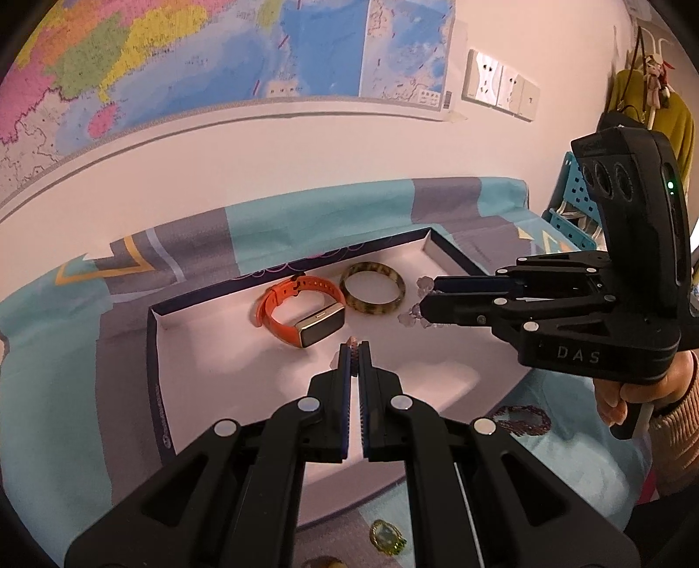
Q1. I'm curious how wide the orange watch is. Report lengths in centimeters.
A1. 6.8 cm

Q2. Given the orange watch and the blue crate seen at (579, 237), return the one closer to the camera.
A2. the orange watch

